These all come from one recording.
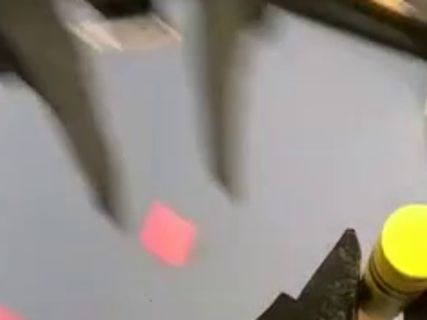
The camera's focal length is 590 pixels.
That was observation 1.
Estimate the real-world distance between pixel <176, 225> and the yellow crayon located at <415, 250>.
Roughly 0.275 m
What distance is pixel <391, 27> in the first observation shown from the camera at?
Roughly 0.599 m
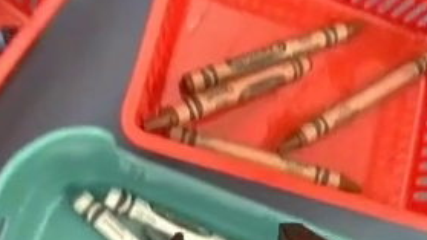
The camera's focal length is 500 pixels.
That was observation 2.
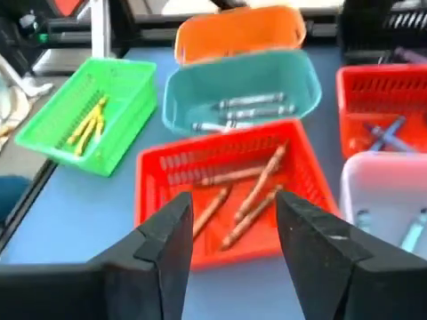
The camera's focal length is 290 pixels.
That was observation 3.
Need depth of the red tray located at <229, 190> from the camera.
Roughly 0.292 m
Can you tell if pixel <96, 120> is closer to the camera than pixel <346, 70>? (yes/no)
No
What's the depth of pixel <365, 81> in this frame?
Roughly 0.293 m
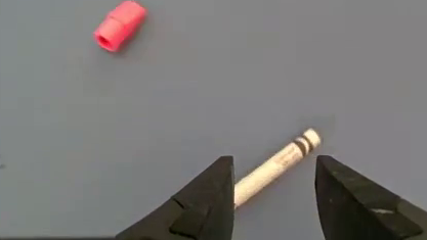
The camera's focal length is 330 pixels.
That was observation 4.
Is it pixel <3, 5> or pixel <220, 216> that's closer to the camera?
Pixel <220, 216>
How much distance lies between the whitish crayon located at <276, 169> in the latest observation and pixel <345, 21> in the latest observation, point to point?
Roughly 0.086 m
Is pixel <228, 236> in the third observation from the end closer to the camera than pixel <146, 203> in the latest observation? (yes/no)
No
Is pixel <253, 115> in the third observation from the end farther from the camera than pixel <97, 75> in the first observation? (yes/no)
No
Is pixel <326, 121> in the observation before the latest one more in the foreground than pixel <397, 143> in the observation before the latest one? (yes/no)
No
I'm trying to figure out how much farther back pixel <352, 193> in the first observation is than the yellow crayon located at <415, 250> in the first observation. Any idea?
Roughly 0.334 m
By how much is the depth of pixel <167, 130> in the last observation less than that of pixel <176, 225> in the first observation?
0.186 m
